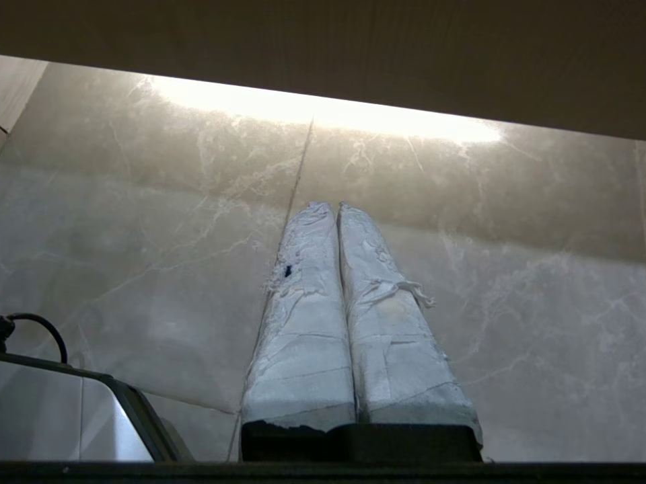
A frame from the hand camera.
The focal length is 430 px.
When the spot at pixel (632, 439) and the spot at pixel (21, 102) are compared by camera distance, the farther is the spot at pixel (21, 102).
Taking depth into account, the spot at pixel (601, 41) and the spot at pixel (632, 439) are 19.5 in apart.
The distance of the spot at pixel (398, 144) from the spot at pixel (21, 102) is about 27.3 in.
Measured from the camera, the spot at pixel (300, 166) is 29.0 in away.
